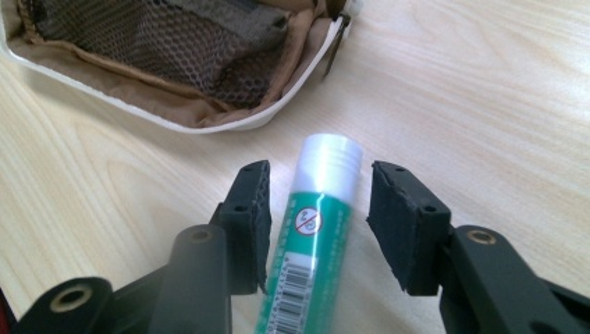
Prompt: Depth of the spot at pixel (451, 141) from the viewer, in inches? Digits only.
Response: 5.5

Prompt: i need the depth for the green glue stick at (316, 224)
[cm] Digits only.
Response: 11.3

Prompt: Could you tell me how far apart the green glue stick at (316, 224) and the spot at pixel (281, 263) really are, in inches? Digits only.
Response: 0.9

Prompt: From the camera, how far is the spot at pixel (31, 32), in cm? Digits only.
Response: 20.2

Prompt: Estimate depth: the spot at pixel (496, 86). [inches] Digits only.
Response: 5.8

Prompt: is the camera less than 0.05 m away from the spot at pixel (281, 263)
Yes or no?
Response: no

